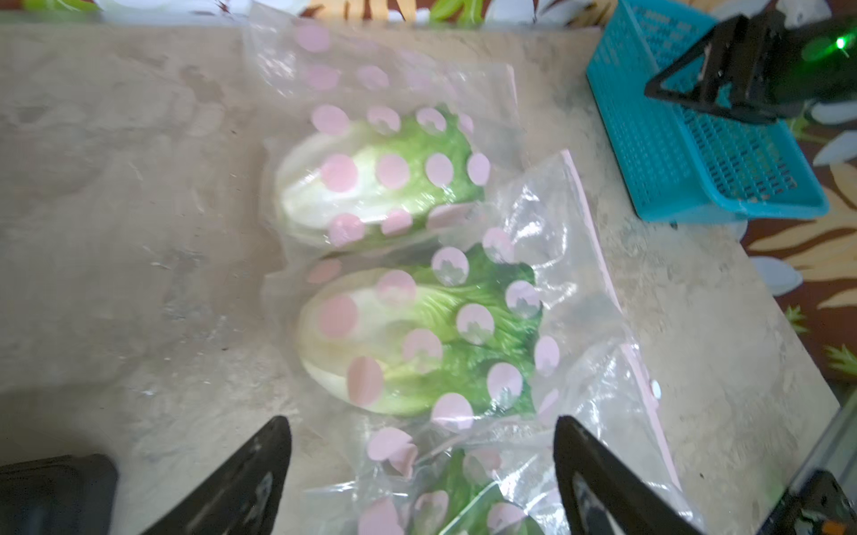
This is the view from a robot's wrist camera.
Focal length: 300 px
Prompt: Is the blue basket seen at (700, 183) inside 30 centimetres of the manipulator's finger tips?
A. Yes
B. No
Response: B

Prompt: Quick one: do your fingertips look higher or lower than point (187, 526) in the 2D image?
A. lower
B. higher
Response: B

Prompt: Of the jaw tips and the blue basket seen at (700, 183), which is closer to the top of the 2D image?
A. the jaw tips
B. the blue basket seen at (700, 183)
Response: B

